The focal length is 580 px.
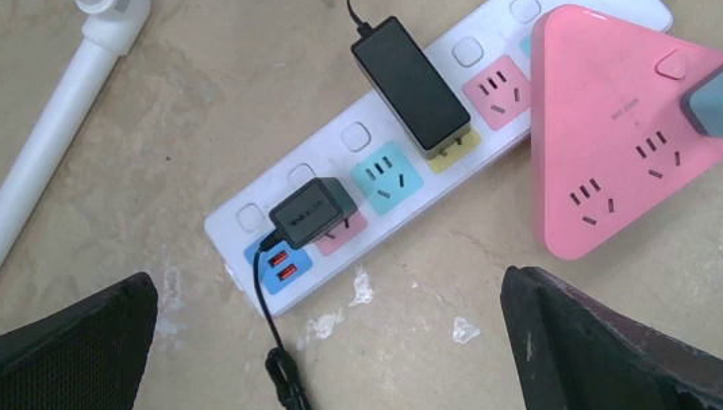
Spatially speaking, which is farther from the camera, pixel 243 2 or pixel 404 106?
pixel 243 2

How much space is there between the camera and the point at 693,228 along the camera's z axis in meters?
0.34

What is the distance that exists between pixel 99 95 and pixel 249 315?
0.644 ft

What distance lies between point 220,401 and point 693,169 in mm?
327

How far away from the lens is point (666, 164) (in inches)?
11.88

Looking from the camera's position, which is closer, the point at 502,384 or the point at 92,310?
the point at 92,310

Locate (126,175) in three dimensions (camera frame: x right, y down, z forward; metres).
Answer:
(-0.170, -0.022, 0.420)

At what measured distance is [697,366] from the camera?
3.28 inches

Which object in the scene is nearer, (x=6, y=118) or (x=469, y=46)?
(x=469, y=46)

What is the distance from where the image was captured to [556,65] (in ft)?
0.98

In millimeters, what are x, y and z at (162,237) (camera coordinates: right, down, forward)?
(-140, 23, 413)

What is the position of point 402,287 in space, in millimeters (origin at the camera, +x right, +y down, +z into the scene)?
(26, 53, 379)

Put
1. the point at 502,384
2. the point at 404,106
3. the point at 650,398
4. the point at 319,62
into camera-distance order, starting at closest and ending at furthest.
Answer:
the point at 650,398 → the point at 404,106 → the point at 502,384 → the point at 319,62

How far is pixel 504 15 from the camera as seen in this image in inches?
13.31

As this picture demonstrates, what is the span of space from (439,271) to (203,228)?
0.17m

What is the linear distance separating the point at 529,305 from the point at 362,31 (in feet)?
0.82

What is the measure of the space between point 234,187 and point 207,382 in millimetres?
135

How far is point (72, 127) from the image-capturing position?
1.358ft

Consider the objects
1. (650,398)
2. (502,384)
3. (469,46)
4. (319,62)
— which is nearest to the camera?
(650,398)

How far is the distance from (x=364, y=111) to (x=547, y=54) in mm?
113

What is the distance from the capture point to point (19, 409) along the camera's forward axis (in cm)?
9.1

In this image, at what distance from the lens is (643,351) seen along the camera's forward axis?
9.0cm

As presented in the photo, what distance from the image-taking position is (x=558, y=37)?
296 mm
